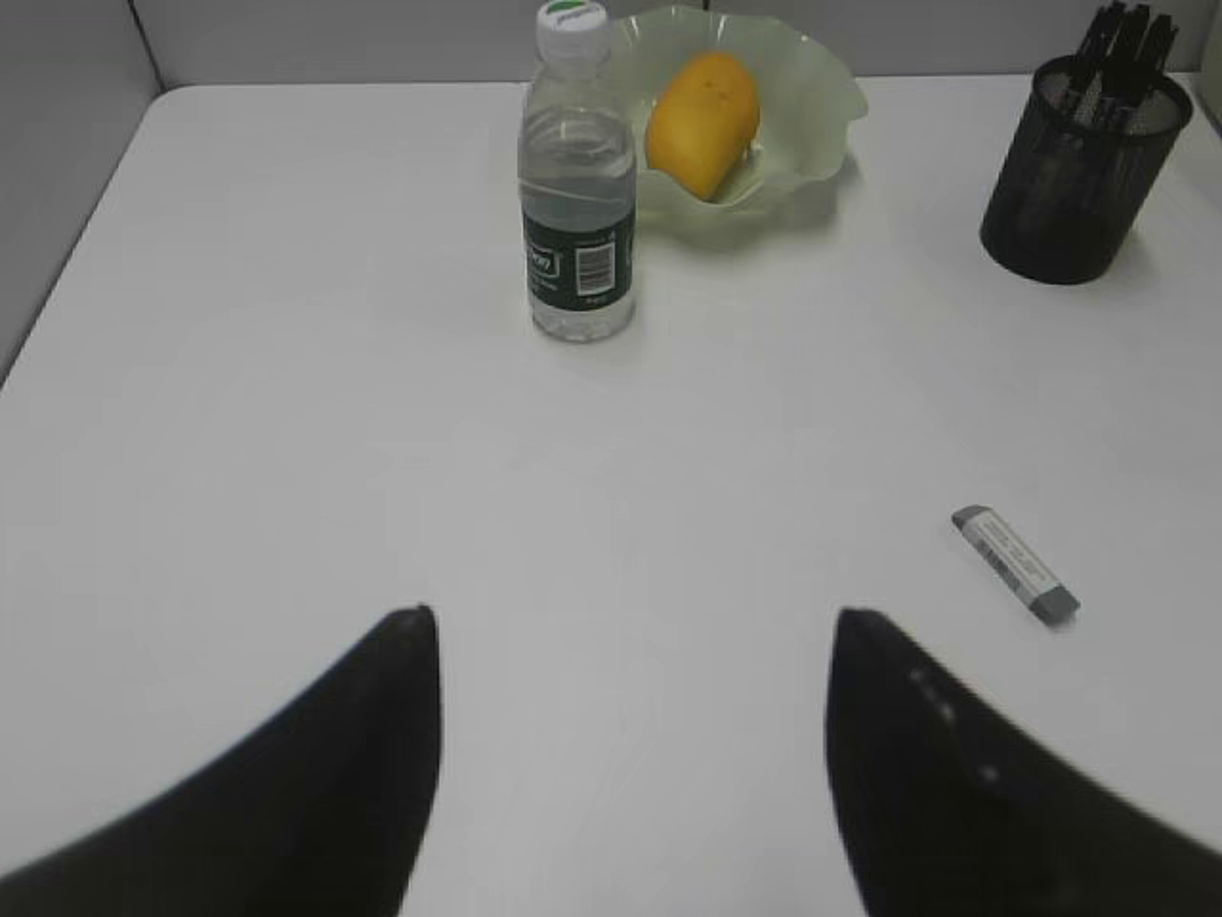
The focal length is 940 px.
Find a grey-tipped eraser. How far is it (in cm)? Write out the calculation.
Location: (1016, 566)
Endpoints: (966, 508), (1067, 622)
Size in pixels = √((1067 − 966)² + (622 − 508)²) = 152 px
True size ≈ 6.4 cm
Depth = focal length × true size / size in pixels = 940 × 6.4 / 152 = 39.6 cm
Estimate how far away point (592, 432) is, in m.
0.475
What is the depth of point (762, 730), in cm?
37.5
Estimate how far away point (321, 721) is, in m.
0.089
